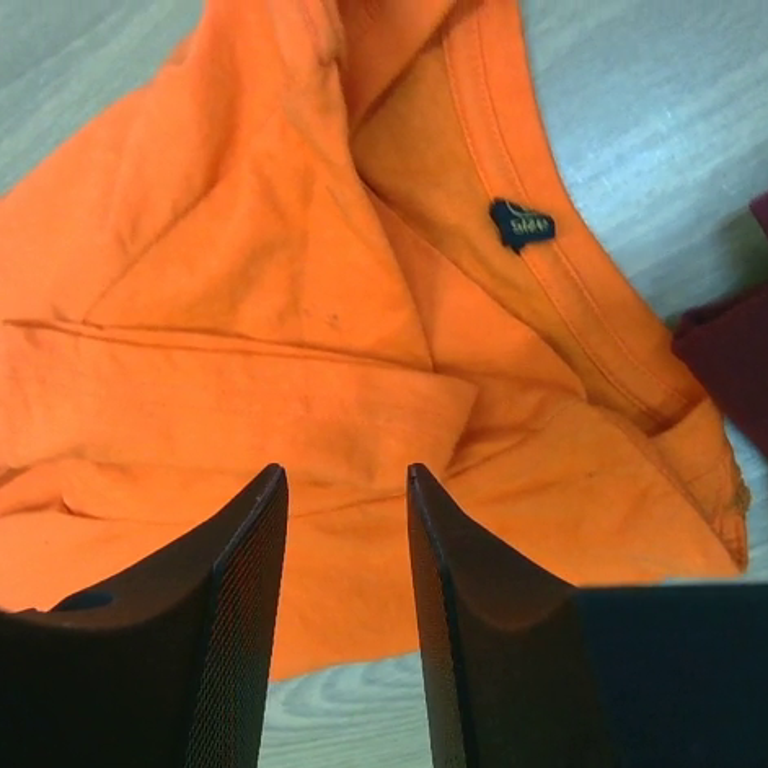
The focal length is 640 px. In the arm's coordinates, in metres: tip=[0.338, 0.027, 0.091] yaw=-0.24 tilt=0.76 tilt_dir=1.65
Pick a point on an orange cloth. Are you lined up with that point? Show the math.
Orange cloth: at (258, 269)
Spot straight below the gripper: (406, 425)
Gap right in the image: about -0.046 m
Gap up in the image: about 0.050 m
Image right, in the arm's axes = (cos(yaw), sin(yaw)) = (cos(-0.24), sin(-0.24)) = (0.971, -0.238)
Image up, in the arm's axes = (-sin(yaw), cos(yaw)) = (0.238, 0.971)
Move = gap right * image right + gap up * image up = -0.046 * (0.971, -0.238) + 0.050 * (0.238, 0.971) = (-0.033, 0.059) m
New position = tip + move = (0.338, 0.027) + (-0.033, 0.059) = (0.305, 0.086) m
Length of the move = sqrt((-0.033)^2 + 0.059^2) = 0.068 m
Lined up (within 0.02 m)? 0.068 >= 0.02, so no
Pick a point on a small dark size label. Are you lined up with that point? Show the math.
Small dark size label: at (522, 227)
Spot straight below the gripper: (406, 425)
Gap right in the image: about 0.034 m
Gap up in the image: about 0.062 m
Image right, in the arm's axes = (cos(yaw), sin(yaw)) = (cos(-0.24), sin(-0.24)) = (0.971, -0.238)
Image up, in the arm's axes = (-sin(yaw), cos(yaw)) = (0.238, 0.971)
Move = gap right * image right + gap up * image up = 0.034 * (0.971, -0.238) + 0.062 * (0.238, 0.971) = (0.048, 0.052) m
New position = tip + move = (0.338, 0.027) + (0.048, 0.052) = (0.386, 0.079) m
Length of the move = sqrt(0.048^2 + 0.052^2) = 0.071 m
Lined up (within 0.02 m)? 0.071 >= 0.02, so no
